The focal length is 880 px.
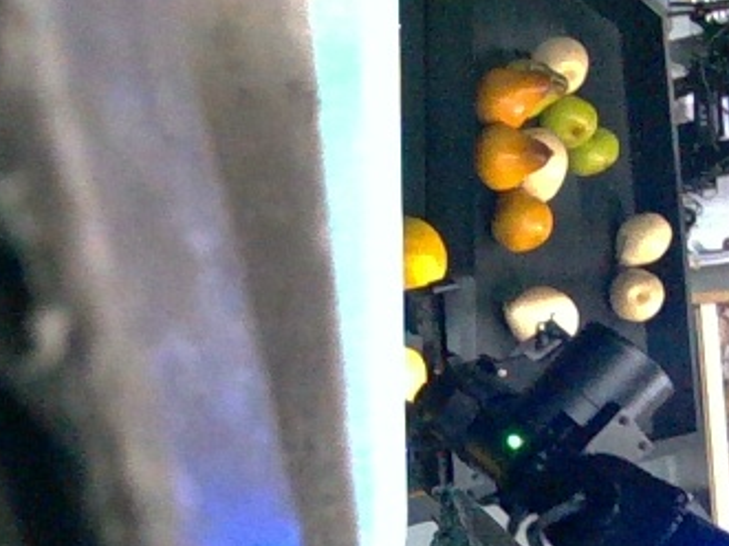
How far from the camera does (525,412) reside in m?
0.449

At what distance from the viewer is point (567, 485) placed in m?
0.425

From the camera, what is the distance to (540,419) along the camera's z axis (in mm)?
445

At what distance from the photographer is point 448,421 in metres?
0.469
